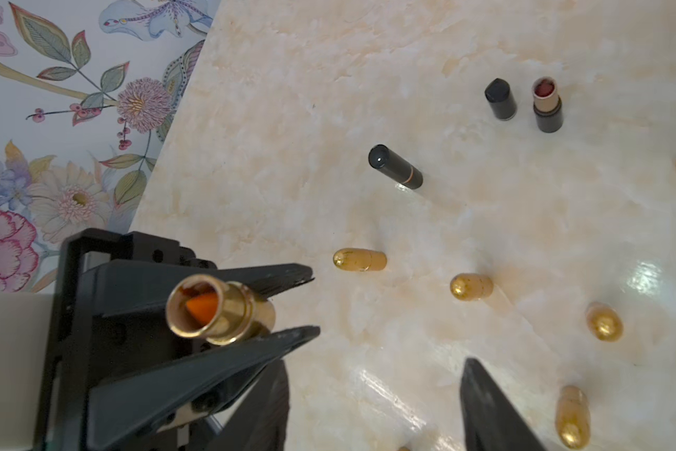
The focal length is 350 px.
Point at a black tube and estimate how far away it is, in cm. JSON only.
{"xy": [393, 167], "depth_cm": 28.8}
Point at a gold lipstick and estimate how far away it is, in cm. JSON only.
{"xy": [219, 312], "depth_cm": 11.3}
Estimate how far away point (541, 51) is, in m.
0.318
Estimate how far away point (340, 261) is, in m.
0.301
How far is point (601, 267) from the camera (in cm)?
26.2
